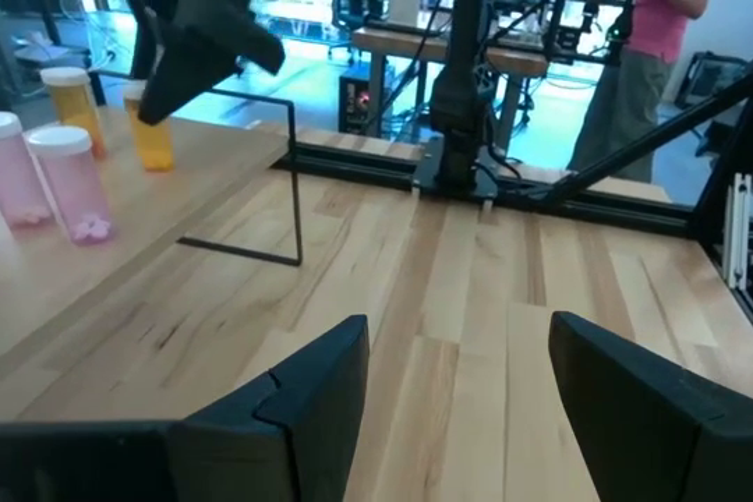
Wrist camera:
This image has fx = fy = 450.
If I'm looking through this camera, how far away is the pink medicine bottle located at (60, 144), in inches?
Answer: It's 8.9 in away.
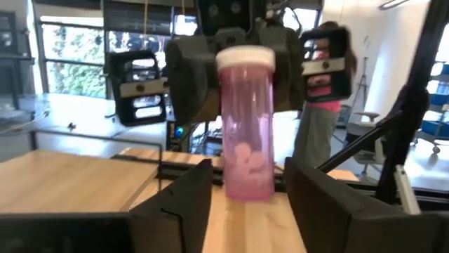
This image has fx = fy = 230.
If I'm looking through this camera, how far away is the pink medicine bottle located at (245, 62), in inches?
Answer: It's 3.8 in away.
